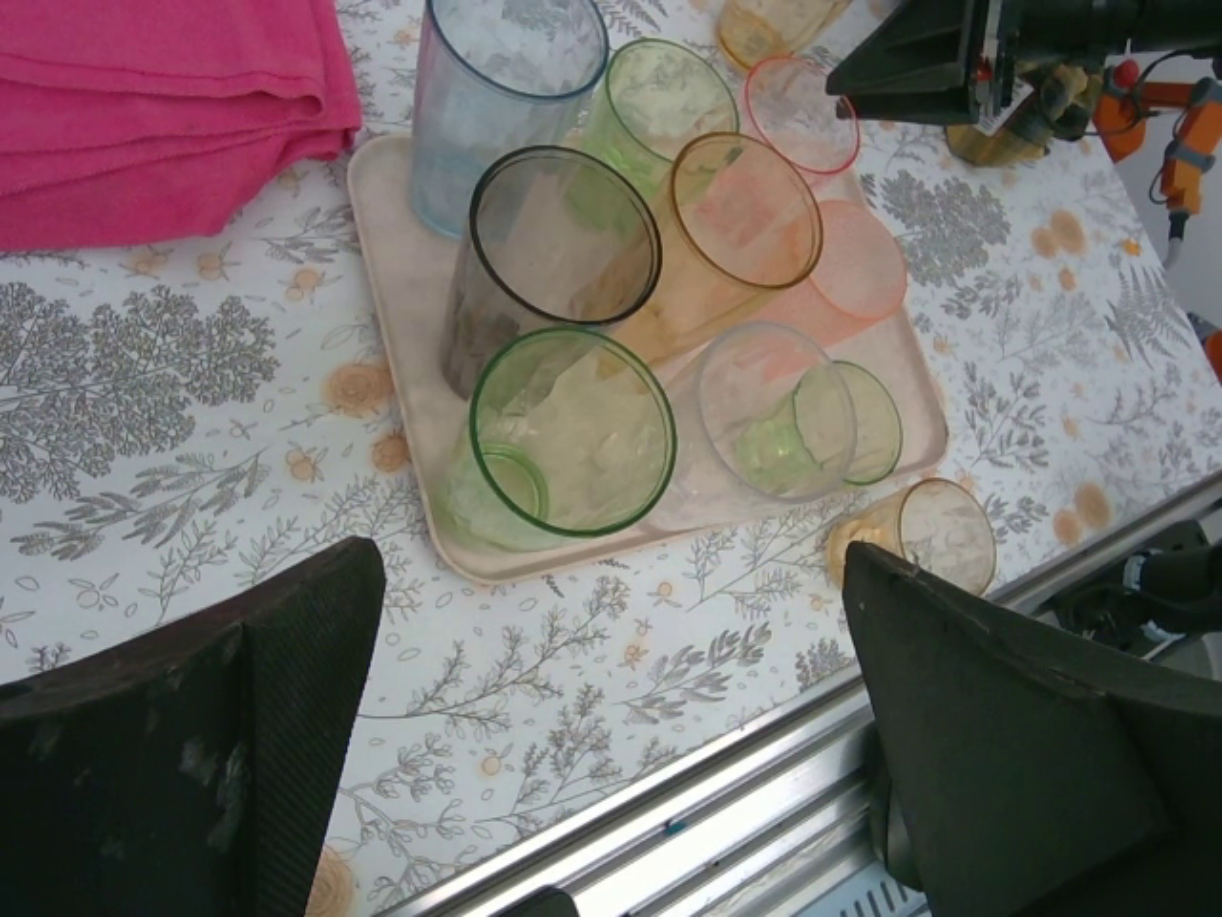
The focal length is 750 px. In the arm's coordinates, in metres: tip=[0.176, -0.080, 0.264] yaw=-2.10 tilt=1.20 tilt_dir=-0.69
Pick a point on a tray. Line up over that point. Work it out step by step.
Tray: at (409, 258)
Where the gripper would land: (427, 636)
Error right in the picture: about -0.026 m
Error up in the picture: about 0.209 m
Picture right, in the arm's axes = (cos(yaw), sin(yaw)) = (cos(-2.10), sin(-2.10)) = (-0.505, -0.863)
Picture up, in the arm's axes = (-sin(yaw), cos(yaw)) = (0.863, -0.505)
Move = error right * picture right + error up * picture up = -0.026 * (-0.505, -0.863) + 0.209 * (0.863, -0.505) = (0.193, -0.083) m
New position = tip + move = (0.176, -0.080) + (0.193, -0.083) = (0.369, -0.163) m
Length of the move = sqrt(0.193^2 + (-0.083)^2) = 0.210 m
Lined up before the move (within 0.02 m)? 0.210 >= 0.02, so no
